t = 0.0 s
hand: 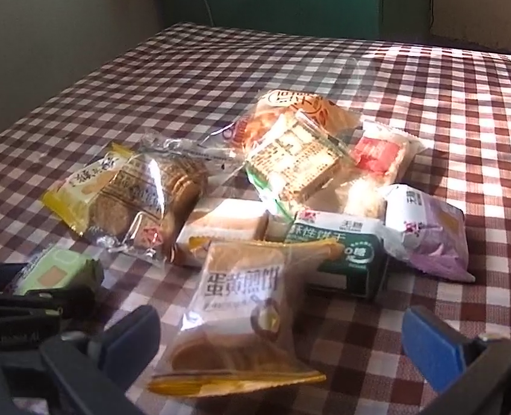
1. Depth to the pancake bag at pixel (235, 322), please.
The camera is 186 mm from the pancake bag at pixel (235, 322).
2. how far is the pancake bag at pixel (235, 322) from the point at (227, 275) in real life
Around 28 mm.
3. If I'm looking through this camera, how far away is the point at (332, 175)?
291 mm.
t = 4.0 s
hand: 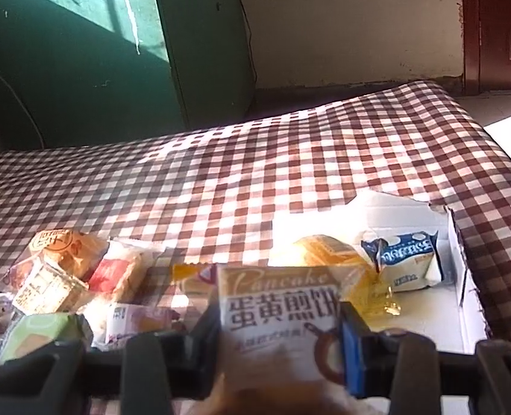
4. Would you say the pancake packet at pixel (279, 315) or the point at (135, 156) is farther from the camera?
I'd go with the point at (135, 156).
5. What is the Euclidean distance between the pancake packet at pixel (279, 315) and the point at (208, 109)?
Roughly 1116 mm in a straight line.
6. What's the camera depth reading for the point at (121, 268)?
398 mm.
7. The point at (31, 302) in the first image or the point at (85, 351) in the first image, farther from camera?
The point at (31, 302) in the first image is deeper.
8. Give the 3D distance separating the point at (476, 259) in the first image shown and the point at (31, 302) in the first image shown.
Around 250 mm.
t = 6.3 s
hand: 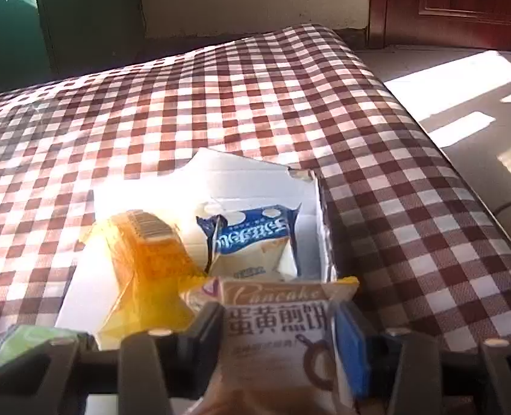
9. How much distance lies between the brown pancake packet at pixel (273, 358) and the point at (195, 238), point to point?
That's roughly 159 mm.
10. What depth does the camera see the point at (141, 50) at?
Its depth is about 1497 mm.
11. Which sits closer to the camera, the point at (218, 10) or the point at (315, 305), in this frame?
The point at (315, 305) is the nearer one.
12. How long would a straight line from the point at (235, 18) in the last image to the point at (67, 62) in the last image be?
About 833 mm.
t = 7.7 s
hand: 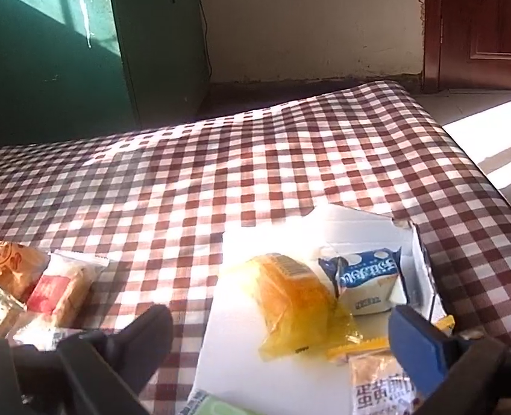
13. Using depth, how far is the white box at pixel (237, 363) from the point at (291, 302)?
roughly 64 mm
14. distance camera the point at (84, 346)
87 mm or so.
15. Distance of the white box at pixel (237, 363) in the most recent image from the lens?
Maybe 301 mm.
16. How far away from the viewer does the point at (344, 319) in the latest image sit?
288 mm.
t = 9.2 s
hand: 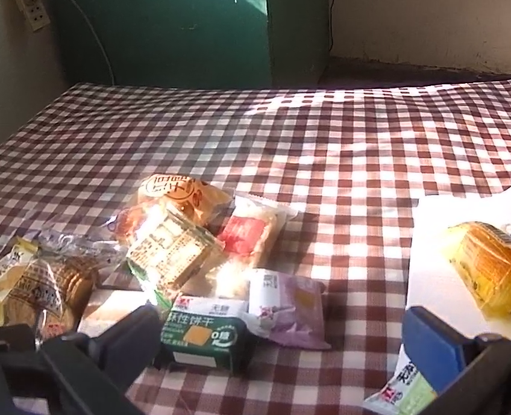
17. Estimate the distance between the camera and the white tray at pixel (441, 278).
It's about 331 mm away.
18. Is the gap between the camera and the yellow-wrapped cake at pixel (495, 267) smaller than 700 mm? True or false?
true
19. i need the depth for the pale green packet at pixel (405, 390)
The camera is 235 mm from the pale green packet at pixel (405, 390).
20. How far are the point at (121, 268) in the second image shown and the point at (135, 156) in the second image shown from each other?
About 312 mm apart.
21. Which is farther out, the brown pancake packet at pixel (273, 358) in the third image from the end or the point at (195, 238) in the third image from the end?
I think the point at (195, 238) in the third image from the end.
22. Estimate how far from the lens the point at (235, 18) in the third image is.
1567 mm or so.
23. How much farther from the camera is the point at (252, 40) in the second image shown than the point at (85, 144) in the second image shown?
My estimate is 555 mm.
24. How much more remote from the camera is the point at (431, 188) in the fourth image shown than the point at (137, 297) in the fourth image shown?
64 mm.
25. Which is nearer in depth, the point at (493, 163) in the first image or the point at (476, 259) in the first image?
The nearer one is the point at (476, 259) in the first image.
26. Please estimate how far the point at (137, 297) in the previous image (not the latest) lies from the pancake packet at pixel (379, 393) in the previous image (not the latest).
About 232 mm apart.
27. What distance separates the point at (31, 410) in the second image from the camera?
It's about 61 mm away.
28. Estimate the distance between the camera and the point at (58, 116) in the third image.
It's about 467 mm away.
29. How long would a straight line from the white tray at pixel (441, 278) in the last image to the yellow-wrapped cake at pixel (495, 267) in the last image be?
roughly 57 mm
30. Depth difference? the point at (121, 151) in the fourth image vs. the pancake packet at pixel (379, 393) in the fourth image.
Something like 396 mm.
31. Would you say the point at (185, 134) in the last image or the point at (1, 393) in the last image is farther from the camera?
The point at (185, 134) in the last image is deeper.
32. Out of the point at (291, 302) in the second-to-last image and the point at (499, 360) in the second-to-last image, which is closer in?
The point at (499, 360) in the second-to-last image sits closer.
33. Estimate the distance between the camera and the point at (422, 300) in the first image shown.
238 mm from the camera.
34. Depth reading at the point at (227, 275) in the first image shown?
207 mm or so.
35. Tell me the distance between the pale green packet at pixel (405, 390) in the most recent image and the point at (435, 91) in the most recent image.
550 mm
